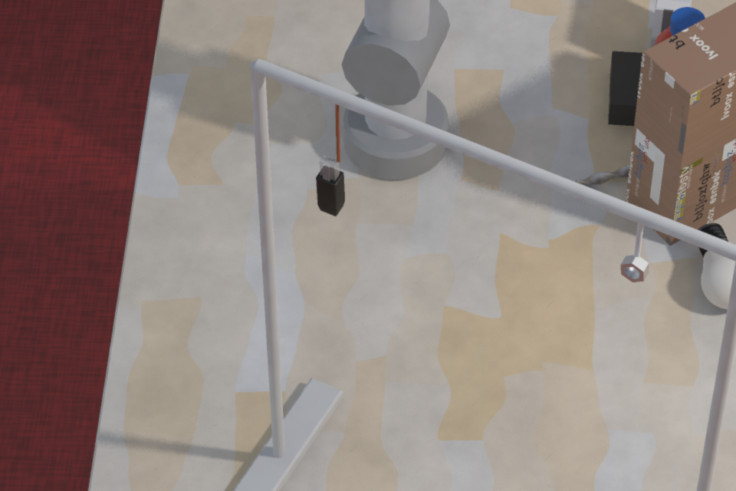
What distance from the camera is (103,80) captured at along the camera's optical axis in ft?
10.843

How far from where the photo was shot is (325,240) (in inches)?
84.68

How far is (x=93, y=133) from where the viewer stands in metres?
3.243

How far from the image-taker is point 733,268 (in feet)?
6.782

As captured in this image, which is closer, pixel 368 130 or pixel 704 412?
pixel 704 412

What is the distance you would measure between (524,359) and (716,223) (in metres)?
0.208

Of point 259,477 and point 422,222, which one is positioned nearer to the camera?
point 259,477

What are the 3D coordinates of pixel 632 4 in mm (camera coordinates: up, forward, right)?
(227, 2337, 250)

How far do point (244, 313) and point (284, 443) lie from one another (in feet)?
0.488

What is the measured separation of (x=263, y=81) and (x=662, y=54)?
488 millimetres

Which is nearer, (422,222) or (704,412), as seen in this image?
(704,412)

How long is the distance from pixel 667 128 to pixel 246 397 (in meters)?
0.414

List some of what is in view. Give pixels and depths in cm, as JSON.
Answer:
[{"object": "plug", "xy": [330, 186], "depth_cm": 169.0}, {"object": "nut", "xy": [634, 268], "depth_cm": 160.4}]

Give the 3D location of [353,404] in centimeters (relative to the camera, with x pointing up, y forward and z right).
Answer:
(-13.1, 203.7, -1.2)

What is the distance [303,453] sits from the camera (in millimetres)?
1998

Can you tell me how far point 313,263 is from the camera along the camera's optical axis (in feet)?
7.002

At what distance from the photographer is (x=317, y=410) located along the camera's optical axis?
201.8cm

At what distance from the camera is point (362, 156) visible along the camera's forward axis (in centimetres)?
218.3
